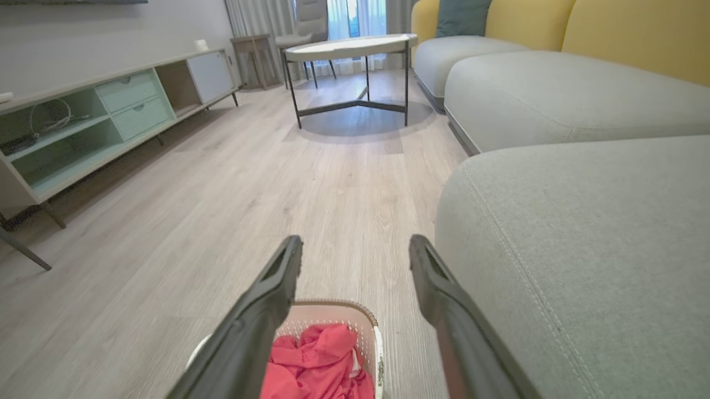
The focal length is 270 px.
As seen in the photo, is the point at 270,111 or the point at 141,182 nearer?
the point at 141,182

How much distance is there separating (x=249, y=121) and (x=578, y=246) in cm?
225.6

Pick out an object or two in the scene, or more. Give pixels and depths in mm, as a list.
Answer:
- basket [363,325]: 489 mm
- pale green media cabinet [100,117]: 1341 mm

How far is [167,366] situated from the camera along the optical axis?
1.955 ft

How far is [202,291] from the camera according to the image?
76.8cm

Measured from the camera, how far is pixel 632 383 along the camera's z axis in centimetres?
20.1

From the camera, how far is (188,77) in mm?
1978

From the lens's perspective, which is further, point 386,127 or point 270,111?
point 270,111

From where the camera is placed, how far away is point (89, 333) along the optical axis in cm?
69.4

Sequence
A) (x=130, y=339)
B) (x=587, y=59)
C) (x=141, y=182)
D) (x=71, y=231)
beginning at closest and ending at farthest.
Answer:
(x=130, y=339) < (x=587, y=59) < (x=71, y=231) < (x=141, y=182)

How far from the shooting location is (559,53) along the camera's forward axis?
3.549 ft

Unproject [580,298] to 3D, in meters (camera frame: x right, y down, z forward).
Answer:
(0.220, 0.098, 0.261)

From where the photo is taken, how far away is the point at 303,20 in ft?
10.60

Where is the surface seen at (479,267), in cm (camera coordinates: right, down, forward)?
(17.4, 9.6, 37.9)

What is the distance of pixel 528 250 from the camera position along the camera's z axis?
323 mm

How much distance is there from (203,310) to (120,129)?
1274 millimetres

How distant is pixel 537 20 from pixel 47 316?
2.58 metres

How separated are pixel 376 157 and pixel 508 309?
3.593 ft
